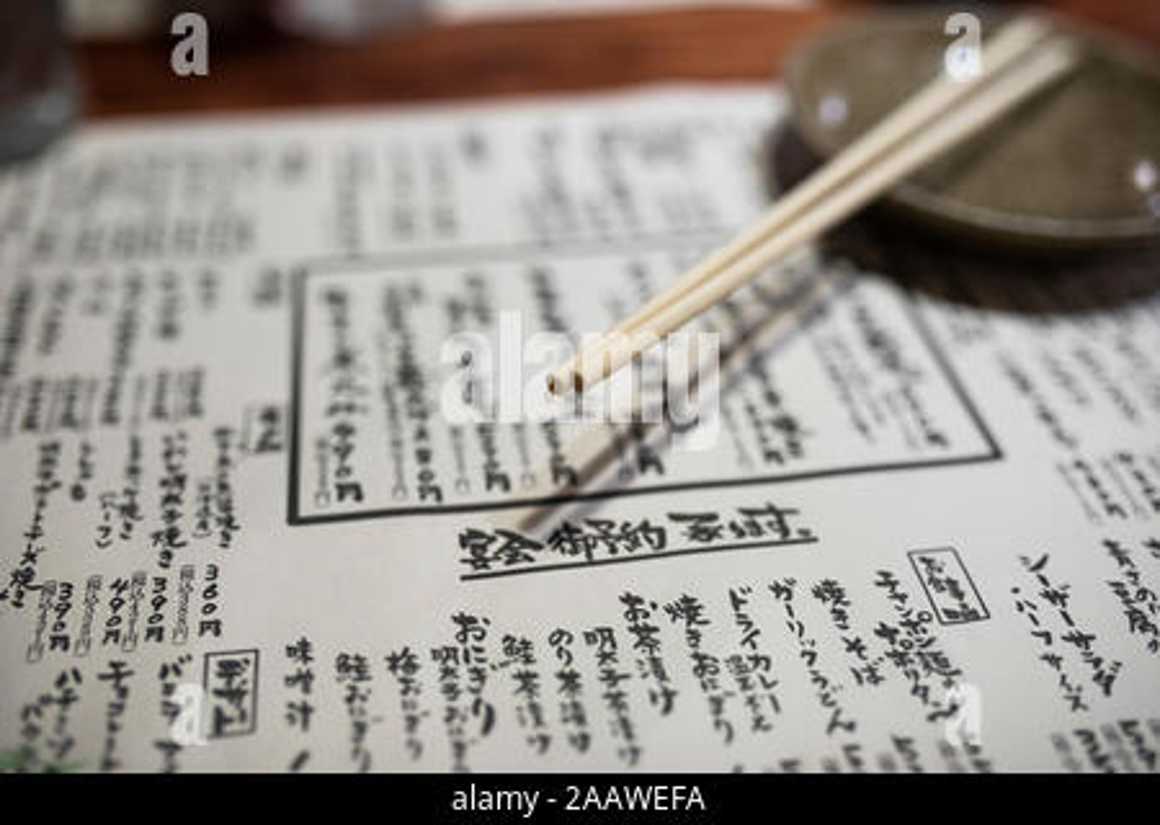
A grasp on the pair of chopsticks requires a jaw opening of about 0.013 metres.
Measured point to point, the wooden chopstick at 797,207 and the pair of chopsticks at 839,186 are 0.017 metres apart.
The z-distance from the camera to the pair of chopsticks is 0.397 metres.
